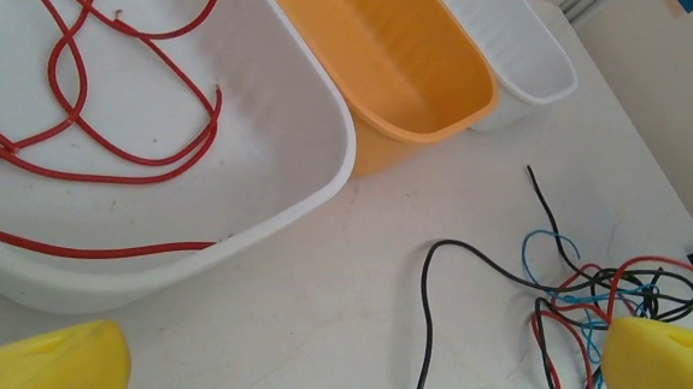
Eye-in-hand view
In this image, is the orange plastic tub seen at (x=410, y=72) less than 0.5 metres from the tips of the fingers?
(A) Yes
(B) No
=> (A)
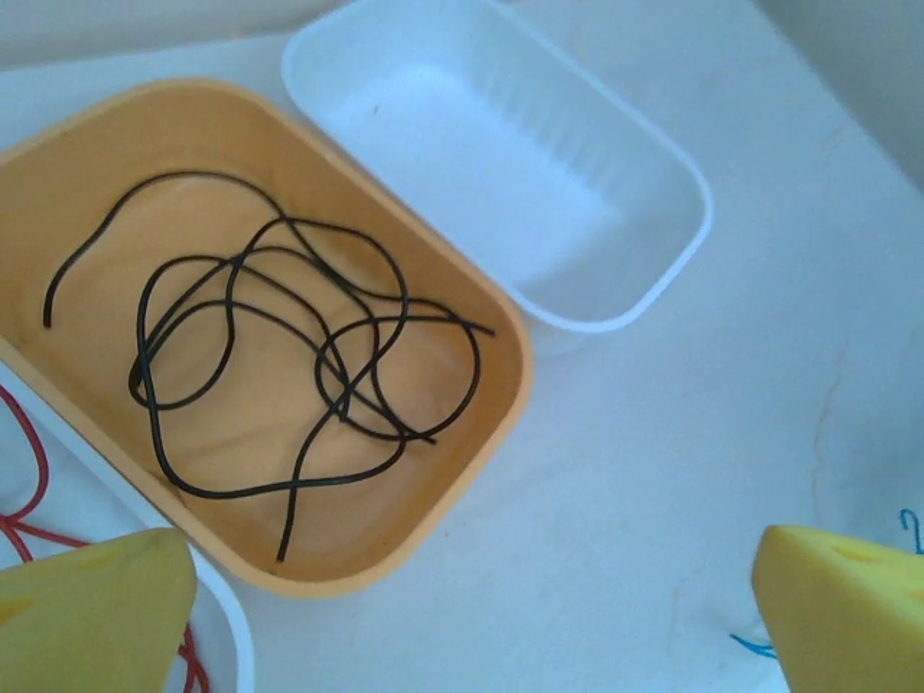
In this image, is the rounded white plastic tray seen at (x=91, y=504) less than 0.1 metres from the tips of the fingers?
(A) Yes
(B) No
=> (B)
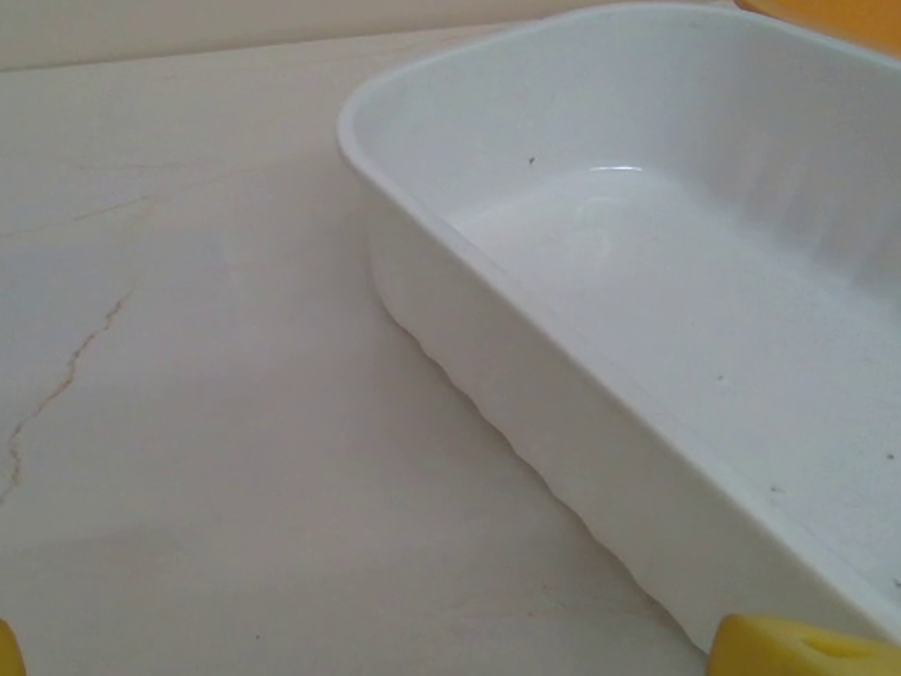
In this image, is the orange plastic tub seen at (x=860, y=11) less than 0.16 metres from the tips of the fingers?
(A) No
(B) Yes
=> (A)
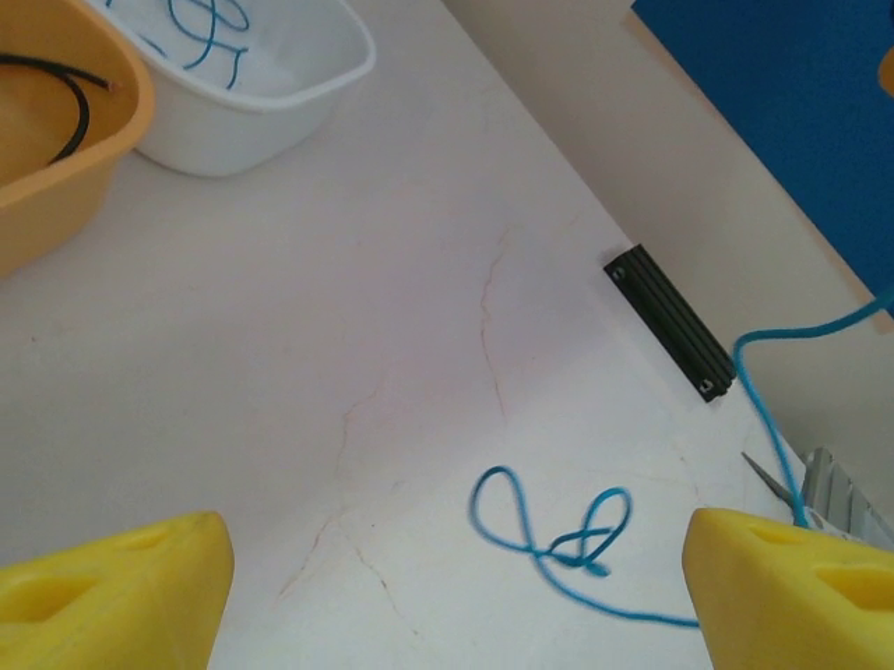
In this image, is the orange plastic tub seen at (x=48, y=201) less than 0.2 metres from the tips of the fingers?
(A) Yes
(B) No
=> (A)
